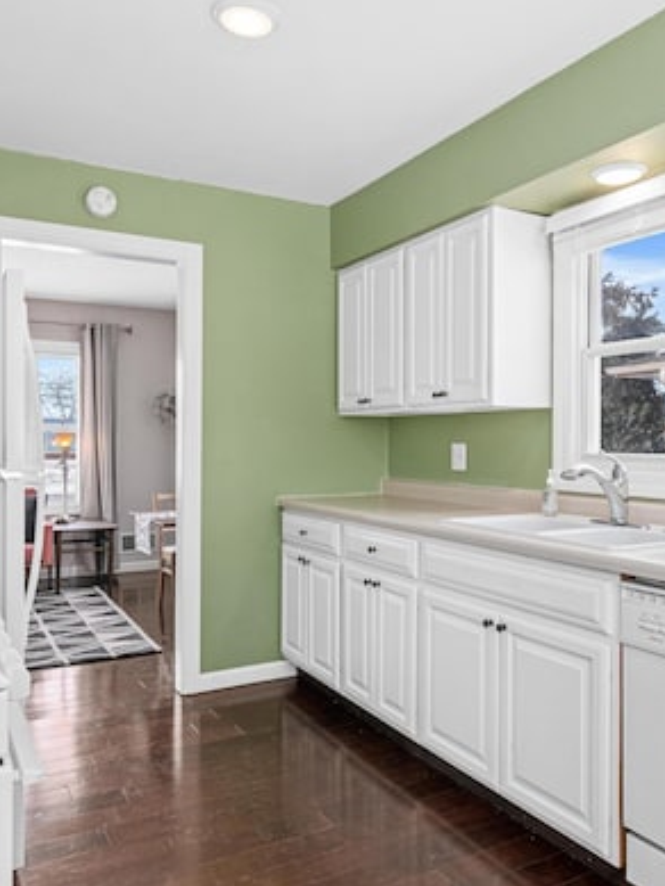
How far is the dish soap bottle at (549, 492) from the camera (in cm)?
299.1
